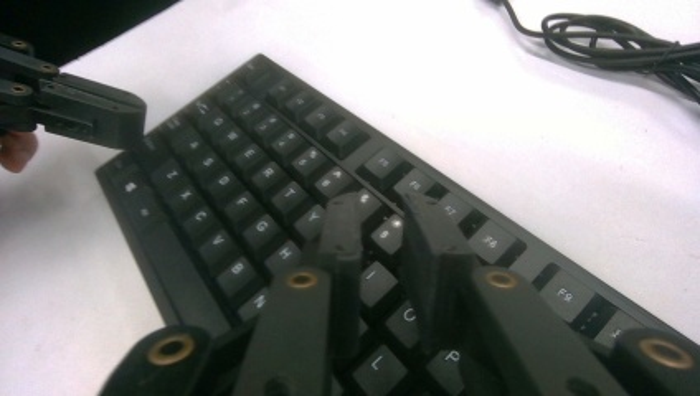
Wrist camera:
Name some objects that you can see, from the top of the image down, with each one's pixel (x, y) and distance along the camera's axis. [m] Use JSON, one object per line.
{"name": "coiled black cable", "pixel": [610, 43], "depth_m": 0.194}
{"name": "black keyboard", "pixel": [223, 197], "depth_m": 0.173}

